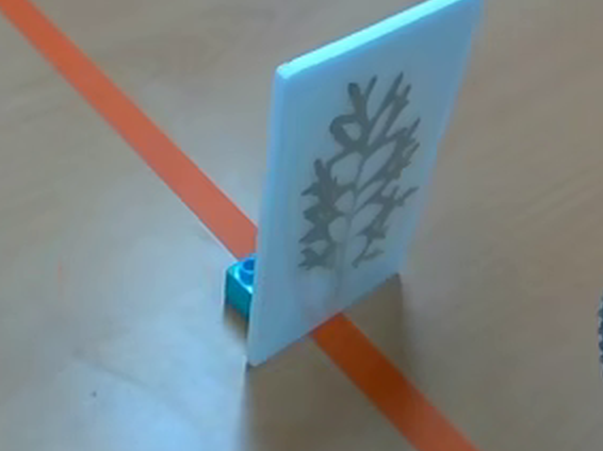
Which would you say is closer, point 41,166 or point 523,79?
point 41,166

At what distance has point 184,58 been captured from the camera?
0.463 m

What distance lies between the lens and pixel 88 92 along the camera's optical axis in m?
0.437

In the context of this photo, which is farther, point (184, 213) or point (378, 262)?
point (184, 213)

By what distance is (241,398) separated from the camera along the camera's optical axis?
33.3 cm

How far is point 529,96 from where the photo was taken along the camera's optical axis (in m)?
0.474

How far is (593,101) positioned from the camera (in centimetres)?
47.7

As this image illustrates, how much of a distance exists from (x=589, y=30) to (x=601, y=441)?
0.272 metres

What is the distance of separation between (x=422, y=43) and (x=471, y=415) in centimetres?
15.3

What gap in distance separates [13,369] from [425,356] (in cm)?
17.0

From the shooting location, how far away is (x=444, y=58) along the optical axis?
0.290 meters

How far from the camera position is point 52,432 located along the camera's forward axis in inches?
12.33

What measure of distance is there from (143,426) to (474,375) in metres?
0.137

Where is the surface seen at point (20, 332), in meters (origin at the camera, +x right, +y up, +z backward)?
(-0.118, -0.045, -0.339)

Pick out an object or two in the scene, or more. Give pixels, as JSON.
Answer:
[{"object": "small blue stand", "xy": [241, 288]}]

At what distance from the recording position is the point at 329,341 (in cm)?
35.5

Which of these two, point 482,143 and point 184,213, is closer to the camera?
point 184,213

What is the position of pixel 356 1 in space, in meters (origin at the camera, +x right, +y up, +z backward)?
(0.032, 0.134, -0.512)
